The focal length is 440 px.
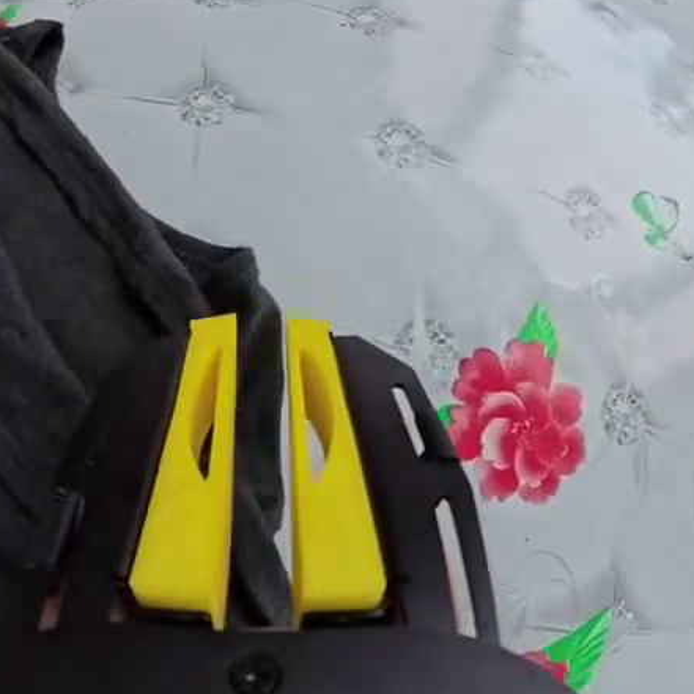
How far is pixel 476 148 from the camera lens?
0.219 meters

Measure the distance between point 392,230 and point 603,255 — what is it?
0.118 meters

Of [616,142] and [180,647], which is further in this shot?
[616,142]

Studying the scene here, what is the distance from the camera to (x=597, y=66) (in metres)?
0.251

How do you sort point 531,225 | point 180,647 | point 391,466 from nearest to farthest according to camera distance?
point 180,647 → point 391,466 → point 531,225

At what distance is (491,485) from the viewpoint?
0.612ft

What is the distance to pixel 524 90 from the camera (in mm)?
234

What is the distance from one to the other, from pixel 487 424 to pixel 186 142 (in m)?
0.198

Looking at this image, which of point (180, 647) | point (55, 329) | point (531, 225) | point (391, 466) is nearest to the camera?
point (180, 647)

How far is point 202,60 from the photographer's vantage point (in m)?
0.214

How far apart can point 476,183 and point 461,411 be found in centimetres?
11.3

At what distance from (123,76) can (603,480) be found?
337mm

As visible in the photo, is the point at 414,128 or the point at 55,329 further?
the point at 414,128

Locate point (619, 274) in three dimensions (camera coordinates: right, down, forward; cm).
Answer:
(14.8, -3.7, 21.6)

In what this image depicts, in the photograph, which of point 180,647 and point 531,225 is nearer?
point 180,647

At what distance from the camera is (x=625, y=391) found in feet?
0.670

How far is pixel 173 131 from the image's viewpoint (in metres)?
0.201

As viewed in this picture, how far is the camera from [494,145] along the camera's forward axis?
8.72 inches

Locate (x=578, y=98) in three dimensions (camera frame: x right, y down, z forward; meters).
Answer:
(0.155, -0.152, 0.240)

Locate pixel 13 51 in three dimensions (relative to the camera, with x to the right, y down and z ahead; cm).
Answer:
(-20.2, -19.5, 18.7)

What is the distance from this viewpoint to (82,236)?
17.9 cm

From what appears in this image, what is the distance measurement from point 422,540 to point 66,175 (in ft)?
0.741

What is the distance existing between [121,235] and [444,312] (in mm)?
152
